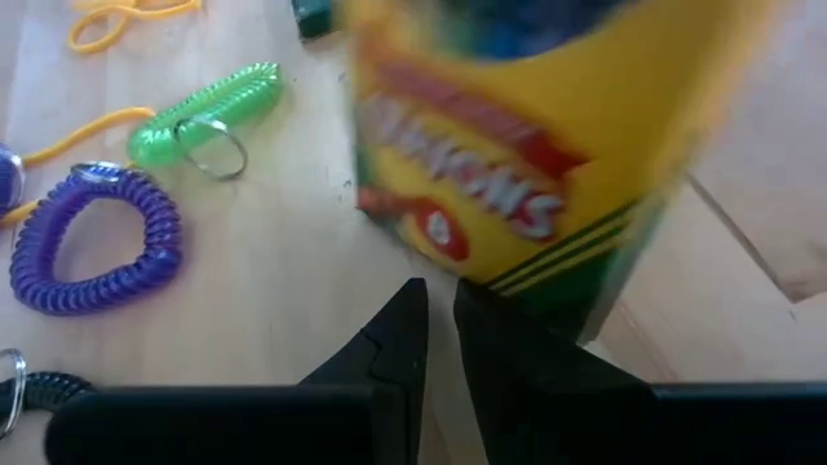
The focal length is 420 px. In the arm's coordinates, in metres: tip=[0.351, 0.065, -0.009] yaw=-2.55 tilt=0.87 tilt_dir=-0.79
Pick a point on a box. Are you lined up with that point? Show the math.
Box: pixel (518, 168)
Where the gripper would land, going straight down: (452, 304)
Offset right in the picture ≈ 0.018 m
Offset up in the picture ≈ 0.009 m
Picture right, in the arm's axes = (cos(yaw), sin(yaw)) = (cos(-2.55), sin(-2.55)) = (-0.830, -0.558)
Picture up, in the arm's axes = (-sin(yaw), cos(yaw)) = (0.558, -0.830)
Move = offset right * picture right + offset up * picture up = 0.018 * (-0.830, -0.558) + 0.009 * (0.558, -0.830) = (-0.010, -0.018) m
Target = tip + move = (0.351, 0.065) + (-0.010, -0.018) = (0.341, 0.047) m
Length of the move = sqrt((-0.010)^2 + (-0.018)^2) = 0.021 m
Lined up (within 0.02 m)? 0.021 >= 0.02, so no
